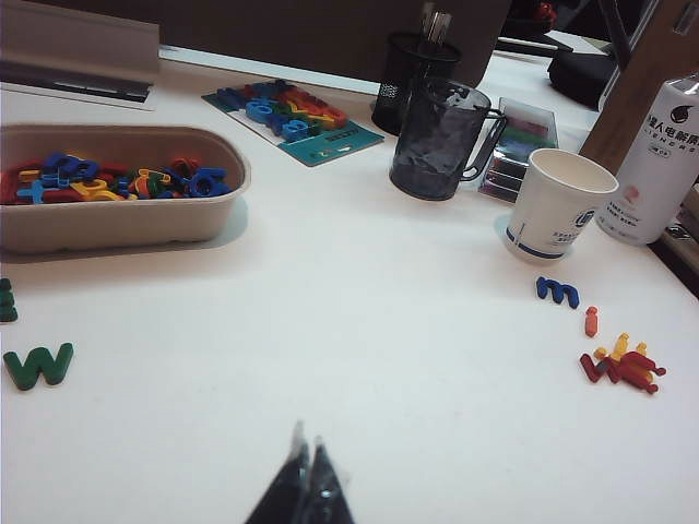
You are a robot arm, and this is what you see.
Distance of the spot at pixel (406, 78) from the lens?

0.582 metres

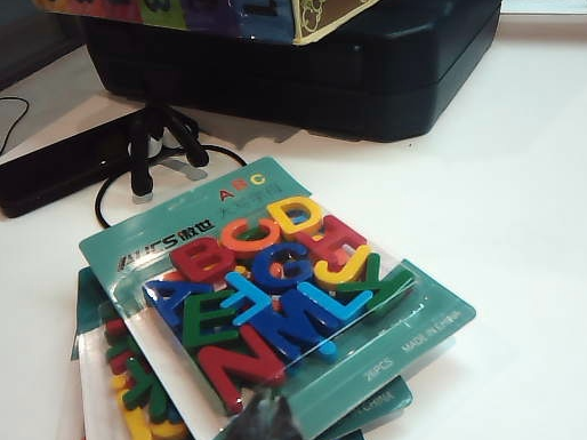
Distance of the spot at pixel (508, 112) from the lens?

0.438 metres

